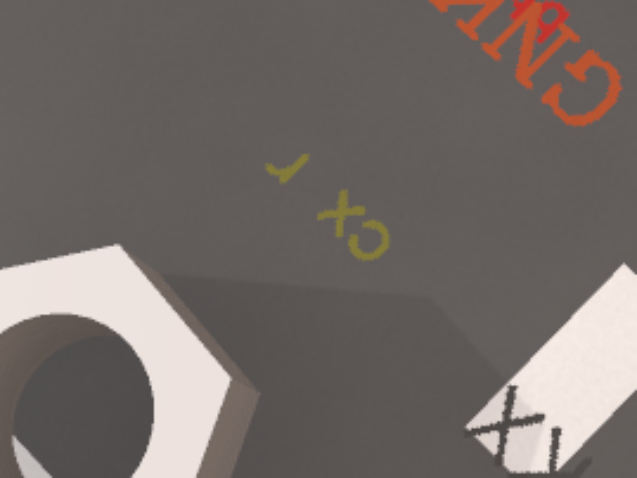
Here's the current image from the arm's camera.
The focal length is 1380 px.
The distance from pixel (103,204) to the book @ (332,145) is 3.3cm.
The distance from the camera to the book @ (332,145) is 19.2cm.
The z-distance from the camera to pixel (103,204) is 19.5cm.
The depth of pixel (29,268) is 17.3cm.
Pixel (510,10) lies at a distance from pixel (39,169) of about 7.0cm.
Pixel (595,178) sits 18.6cm from the camera.
In this image, the depth of pixel (39,169) is roughly 19.7cm.
The real-world distance between pixel (29,268) and pixel (595,178) is approximately 7.6cm.
